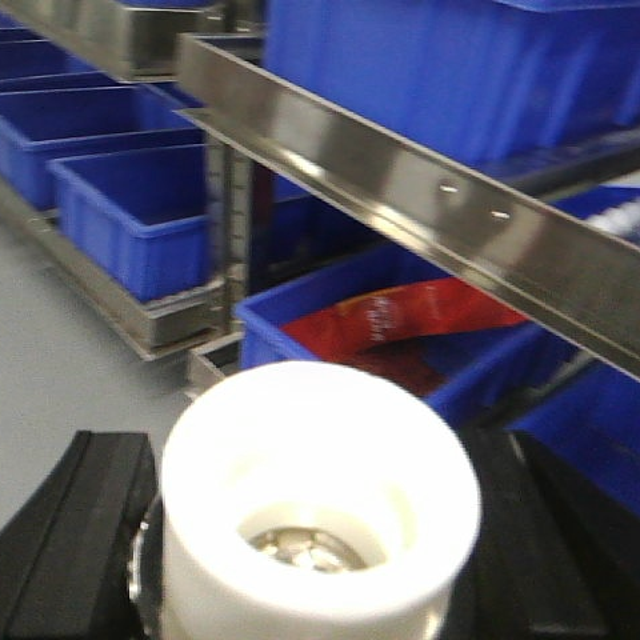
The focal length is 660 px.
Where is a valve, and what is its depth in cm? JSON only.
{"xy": [322, 499], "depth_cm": 10.4}
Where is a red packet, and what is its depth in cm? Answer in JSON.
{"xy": [406, 320], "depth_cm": 127.4}
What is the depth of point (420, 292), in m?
1.262
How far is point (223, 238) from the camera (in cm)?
119.7
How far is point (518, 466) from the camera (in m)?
0.105
